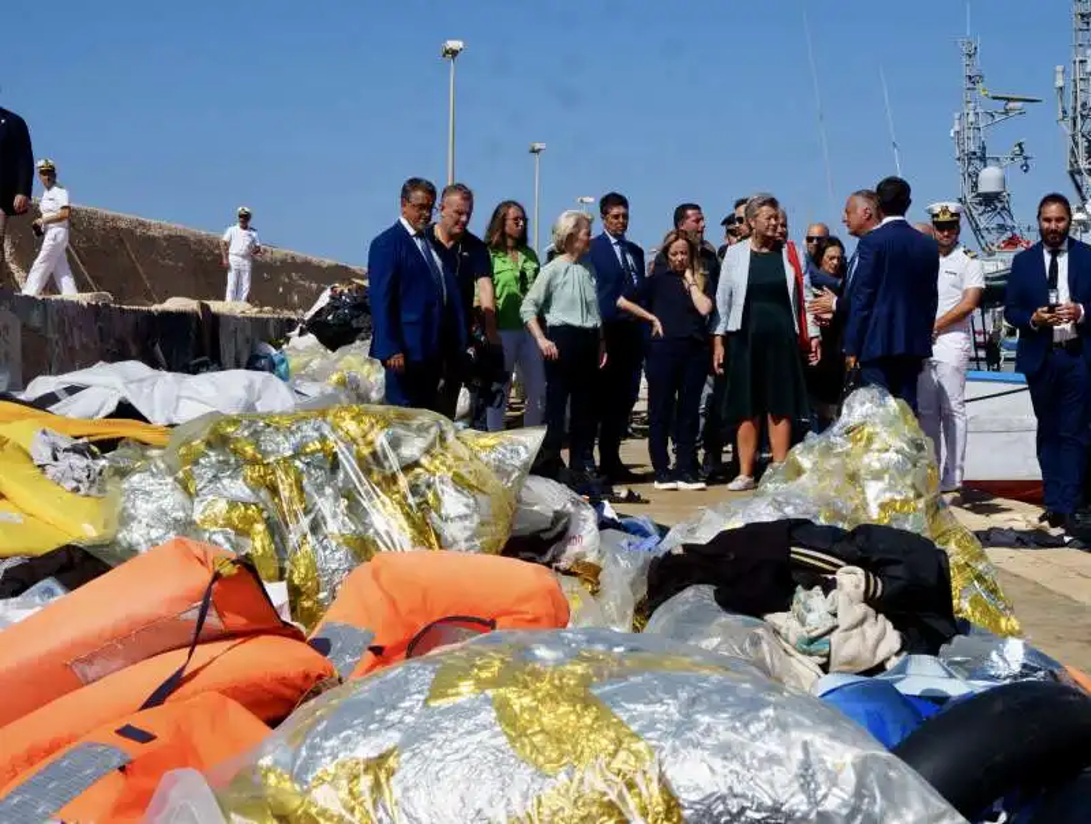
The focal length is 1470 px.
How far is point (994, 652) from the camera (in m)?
3.59
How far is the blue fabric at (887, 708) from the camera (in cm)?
293.4
